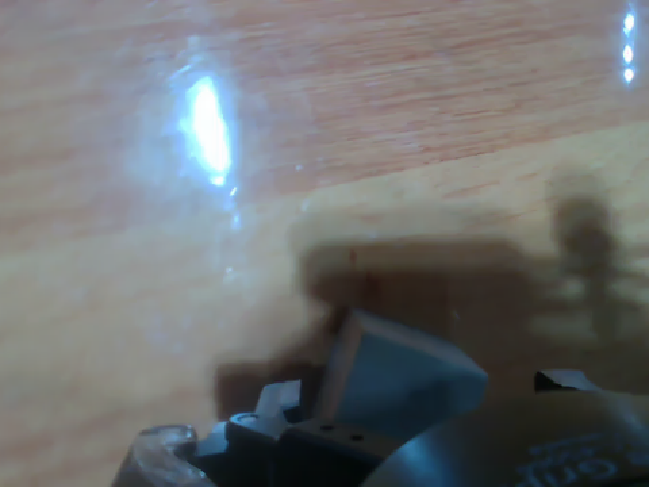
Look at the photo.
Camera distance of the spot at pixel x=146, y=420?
Around 24.6 cm.
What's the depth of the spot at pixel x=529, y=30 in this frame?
I'd estimate 25.3 cm.
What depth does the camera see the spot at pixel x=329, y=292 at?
Roughly 25.0 cm from the viewpoint.
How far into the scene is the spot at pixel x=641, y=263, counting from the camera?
26.3 cm, roughly.
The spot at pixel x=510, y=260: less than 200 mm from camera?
No.
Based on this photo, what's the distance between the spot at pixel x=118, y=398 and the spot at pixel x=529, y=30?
Around 22.3 cm, point to point.
